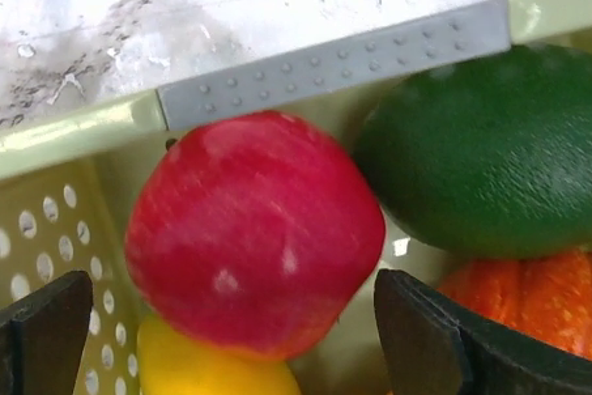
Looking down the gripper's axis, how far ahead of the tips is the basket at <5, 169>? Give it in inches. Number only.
0.2

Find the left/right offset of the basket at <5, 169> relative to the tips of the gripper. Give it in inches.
2.1 left

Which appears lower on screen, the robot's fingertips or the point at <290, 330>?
the point at <290, 330>

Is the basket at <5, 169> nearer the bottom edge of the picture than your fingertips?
no

